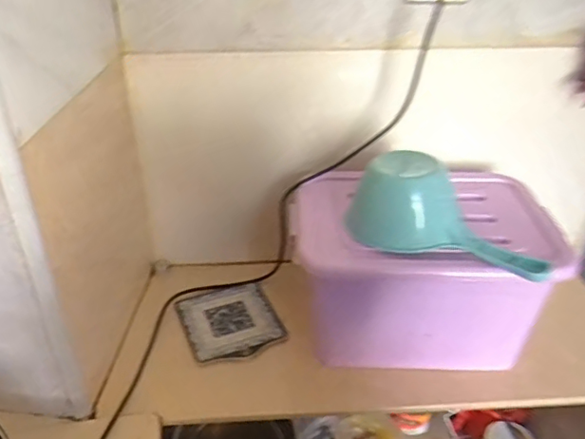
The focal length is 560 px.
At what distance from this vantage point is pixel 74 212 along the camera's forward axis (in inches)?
27.17

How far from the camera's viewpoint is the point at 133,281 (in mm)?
929

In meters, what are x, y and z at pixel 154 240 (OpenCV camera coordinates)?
(-0.253, 0.039, 1.011)

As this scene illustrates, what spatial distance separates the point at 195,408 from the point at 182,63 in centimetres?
51.4

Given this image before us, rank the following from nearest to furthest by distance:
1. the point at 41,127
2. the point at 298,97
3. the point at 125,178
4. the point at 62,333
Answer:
the point at 41,127, the point at 62,333, the point at 125,178, the point at 298,97

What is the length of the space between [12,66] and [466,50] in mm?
703

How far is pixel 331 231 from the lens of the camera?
29.61 inches

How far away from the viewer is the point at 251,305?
3.067 ft

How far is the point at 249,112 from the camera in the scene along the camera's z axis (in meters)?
0.972

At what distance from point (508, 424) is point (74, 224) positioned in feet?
2.983

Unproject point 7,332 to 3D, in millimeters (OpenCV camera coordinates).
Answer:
(-339, 133, 652)

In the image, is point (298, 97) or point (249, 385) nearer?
point (249, 385)

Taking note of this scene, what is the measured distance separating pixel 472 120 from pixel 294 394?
67.8 cm

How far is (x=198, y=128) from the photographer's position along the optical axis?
0.954 m

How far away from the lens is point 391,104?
88.4cm

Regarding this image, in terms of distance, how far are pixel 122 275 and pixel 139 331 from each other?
9.3 cm

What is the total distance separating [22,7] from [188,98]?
1.267 feet

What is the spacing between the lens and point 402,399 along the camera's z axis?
81.1 cm

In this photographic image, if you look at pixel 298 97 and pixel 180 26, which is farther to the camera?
pixel 298 97

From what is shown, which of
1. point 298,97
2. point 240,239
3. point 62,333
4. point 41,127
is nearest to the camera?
point 41,127

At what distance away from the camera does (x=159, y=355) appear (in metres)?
0.838

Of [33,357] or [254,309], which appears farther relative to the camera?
[254,309]

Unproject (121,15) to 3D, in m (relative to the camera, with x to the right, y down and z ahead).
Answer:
(-0.243, -0.288, 0.780)
